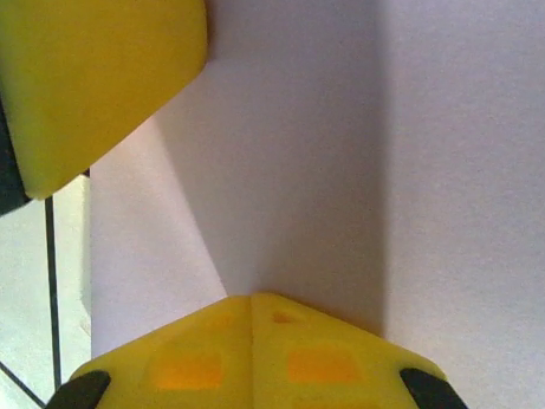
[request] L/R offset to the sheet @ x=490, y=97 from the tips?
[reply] Right: 0.031 m
